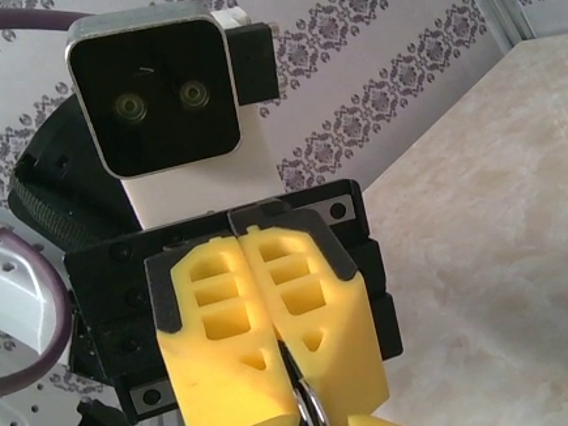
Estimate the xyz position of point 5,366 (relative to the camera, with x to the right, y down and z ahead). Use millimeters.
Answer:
(-213, 118, 401)

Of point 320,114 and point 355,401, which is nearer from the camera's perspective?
point 355,401

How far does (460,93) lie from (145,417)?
77.8 centimetres

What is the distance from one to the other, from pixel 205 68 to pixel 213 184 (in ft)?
0.141

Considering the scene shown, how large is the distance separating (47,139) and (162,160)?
8.5 cm

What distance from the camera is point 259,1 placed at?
72.0 centimetres

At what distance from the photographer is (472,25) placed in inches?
31.95

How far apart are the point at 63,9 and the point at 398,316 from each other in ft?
1.781

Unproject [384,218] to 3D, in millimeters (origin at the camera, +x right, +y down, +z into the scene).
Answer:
(129, 8, 650)

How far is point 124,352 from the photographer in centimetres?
16.9

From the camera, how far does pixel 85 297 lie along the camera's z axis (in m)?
0.163

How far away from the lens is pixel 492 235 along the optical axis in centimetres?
47.8

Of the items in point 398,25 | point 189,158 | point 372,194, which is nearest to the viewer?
point 189,158

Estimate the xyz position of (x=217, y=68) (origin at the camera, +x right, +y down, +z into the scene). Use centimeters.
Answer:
(-1.9, -4.1, 15.3)

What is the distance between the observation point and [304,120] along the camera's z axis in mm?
769

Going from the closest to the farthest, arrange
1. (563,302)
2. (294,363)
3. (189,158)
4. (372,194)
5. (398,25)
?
(294,363) < (189,158) < (563,302) < (372,194) < (398,25)

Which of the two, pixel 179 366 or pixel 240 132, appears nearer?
pixel 179 366

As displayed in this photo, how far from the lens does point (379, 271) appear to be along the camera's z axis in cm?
18.9

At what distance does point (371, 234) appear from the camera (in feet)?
2.107

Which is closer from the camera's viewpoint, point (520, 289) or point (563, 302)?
point (563, 302)

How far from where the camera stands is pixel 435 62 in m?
0.807

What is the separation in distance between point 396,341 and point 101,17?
0.141 metres
